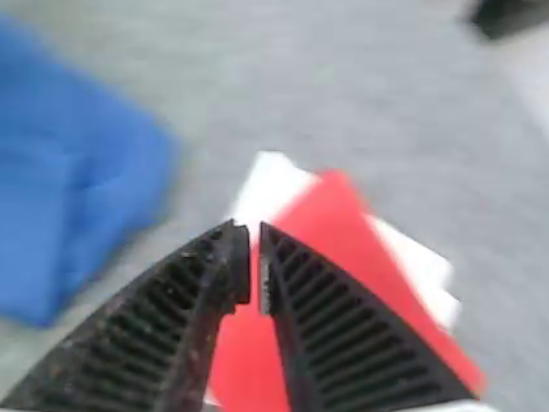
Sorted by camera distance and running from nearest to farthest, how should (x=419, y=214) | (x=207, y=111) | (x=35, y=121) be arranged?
(x=35, y=121) → (x=207, y=111) → (x=419, y=214)

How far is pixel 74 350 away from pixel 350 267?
0.274 m

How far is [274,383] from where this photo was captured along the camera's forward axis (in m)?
0.321

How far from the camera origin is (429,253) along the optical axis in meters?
0.417

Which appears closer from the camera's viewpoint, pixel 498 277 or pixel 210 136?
pixel 210 136

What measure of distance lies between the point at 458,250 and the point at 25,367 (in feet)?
0.971

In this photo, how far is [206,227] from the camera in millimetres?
353

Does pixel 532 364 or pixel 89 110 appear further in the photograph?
pixel 532 364

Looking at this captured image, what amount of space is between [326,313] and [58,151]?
0.820 feet

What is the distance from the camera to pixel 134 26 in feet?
1.108

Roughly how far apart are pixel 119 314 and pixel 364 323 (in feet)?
0.137

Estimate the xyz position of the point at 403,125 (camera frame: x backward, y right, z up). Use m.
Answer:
(-0.422, 0.093, 0.058)

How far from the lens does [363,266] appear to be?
36.2cm

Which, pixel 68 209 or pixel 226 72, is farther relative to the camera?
pixel 226 72

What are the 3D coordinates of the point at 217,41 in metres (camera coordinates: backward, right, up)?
(-0.360, -0.036, 0.102)

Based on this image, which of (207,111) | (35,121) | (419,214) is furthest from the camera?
(419,214)

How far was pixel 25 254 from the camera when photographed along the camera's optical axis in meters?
0.308

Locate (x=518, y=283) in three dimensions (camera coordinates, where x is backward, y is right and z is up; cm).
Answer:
(-46.5, 19.0, -6.0)

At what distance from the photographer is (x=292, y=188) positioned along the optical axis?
370mm

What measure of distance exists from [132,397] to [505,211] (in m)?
0.426

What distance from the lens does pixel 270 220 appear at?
14.10 inches

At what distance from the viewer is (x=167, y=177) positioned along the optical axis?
0.340 m

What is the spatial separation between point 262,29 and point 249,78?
35mm
